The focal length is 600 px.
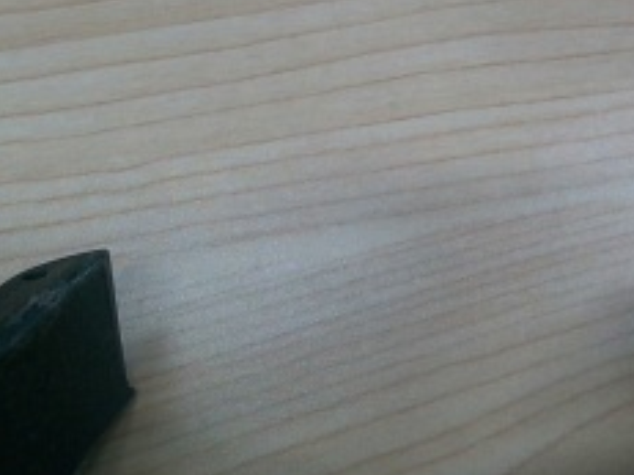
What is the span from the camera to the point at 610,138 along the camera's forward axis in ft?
0.390

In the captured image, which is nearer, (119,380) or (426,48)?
(119,380)

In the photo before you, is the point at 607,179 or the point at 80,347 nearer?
the point at 80,347

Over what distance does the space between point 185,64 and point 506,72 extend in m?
0.070

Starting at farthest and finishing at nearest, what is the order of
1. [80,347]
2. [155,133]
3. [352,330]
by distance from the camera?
[155,133] > [352,330] > [80,347]

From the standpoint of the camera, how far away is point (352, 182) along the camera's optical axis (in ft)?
0.386

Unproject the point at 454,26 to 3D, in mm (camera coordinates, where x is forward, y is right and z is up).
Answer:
(134, 31, 48)

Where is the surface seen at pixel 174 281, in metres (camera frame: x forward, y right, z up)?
(0.110, -0.026, -0.008)

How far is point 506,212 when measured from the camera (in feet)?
0.370

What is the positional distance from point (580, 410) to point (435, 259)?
0.036m

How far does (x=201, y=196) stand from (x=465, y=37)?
0.068 m

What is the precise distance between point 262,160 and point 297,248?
2.1 centimetres

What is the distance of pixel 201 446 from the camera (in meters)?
0.097

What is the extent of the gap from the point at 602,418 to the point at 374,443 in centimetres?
3.8

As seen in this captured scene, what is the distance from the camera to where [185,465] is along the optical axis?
96 millimetres

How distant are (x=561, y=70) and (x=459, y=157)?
0.108ft

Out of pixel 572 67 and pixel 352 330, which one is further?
pixel 572 67

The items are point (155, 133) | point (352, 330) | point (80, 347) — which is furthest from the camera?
point (155, 133)

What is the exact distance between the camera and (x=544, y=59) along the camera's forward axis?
0.129 metres

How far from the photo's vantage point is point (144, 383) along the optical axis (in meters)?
0.102

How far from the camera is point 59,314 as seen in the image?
0.071 m

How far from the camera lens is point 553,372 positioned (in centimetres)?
9.9

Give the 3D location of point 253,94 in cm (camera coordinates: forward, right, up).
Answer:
(12.9, -1.3, 3.0)
